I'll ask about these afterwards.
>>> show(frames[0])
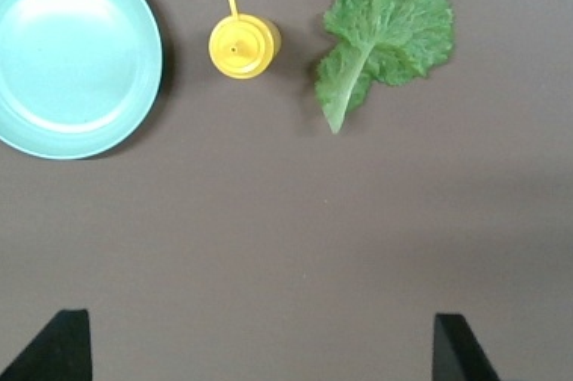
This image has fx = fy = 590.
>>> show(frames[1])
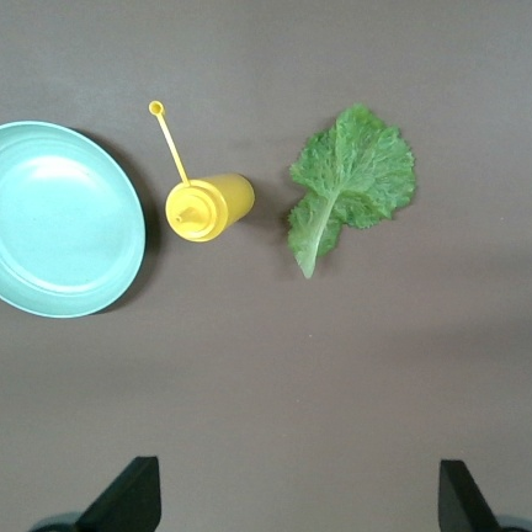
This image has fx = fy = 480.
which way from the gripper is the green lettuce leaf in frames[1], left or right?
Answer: right
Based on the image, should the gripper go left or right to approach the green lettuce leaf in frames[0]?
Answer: right
